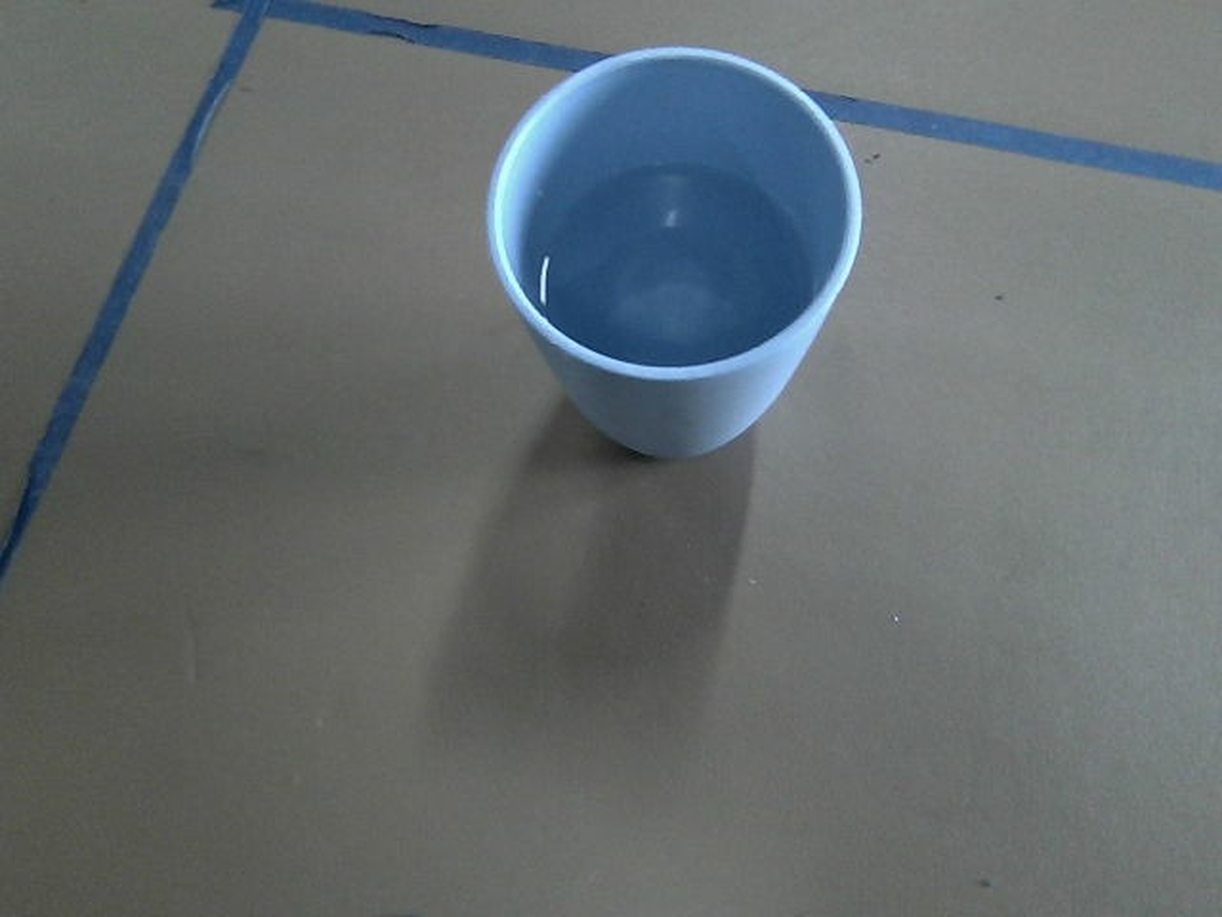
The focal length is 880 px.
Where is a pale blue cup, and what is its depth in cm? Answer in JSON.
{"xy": [676, 195], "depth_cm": 24.0}
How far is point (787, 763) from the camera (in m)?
0.251
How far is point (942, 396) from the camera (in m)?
0.277
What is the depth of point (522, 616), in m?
0.268
